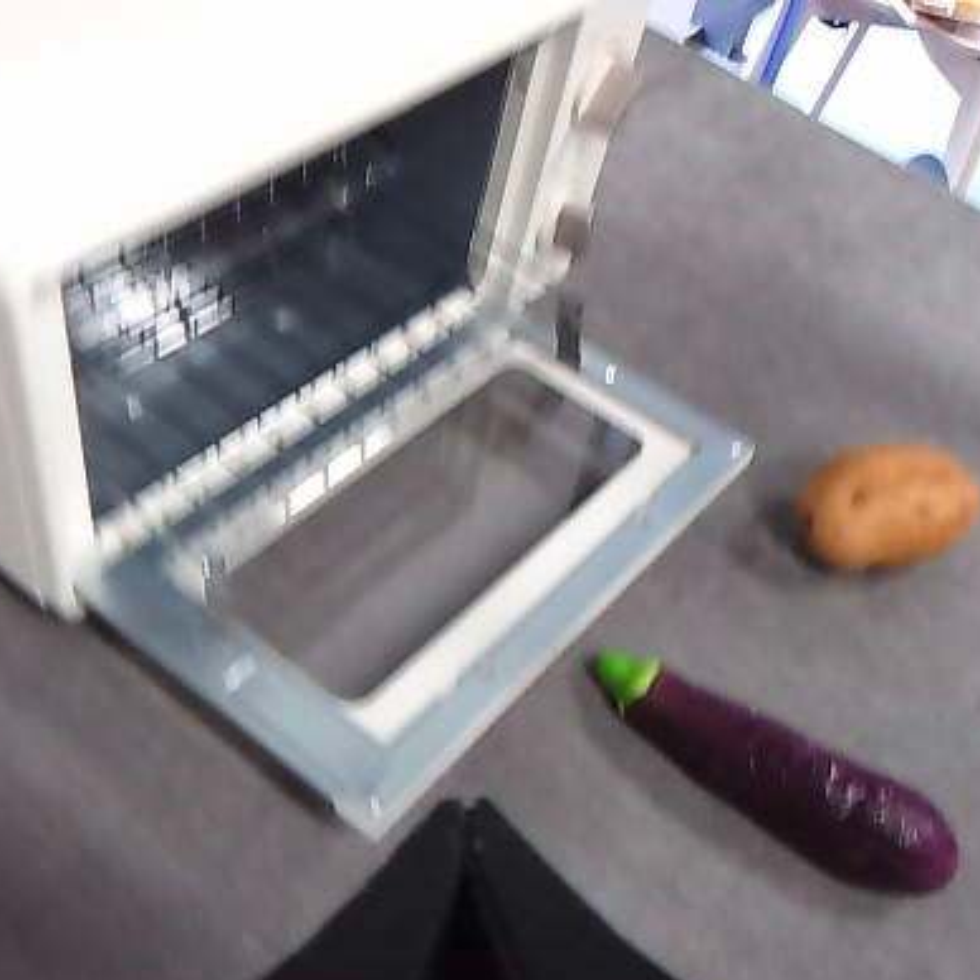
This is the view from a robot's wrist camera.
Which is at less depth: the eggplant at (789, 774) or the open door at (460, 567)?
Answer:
The eggplant.
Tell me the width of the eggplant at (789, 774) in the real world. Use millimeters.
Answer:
42 millimetres.
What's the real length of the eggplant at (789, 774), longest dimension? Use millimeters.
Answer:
157 millimetres.
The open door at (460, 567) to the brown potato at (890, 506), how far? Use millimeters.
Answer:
211 millimetres.
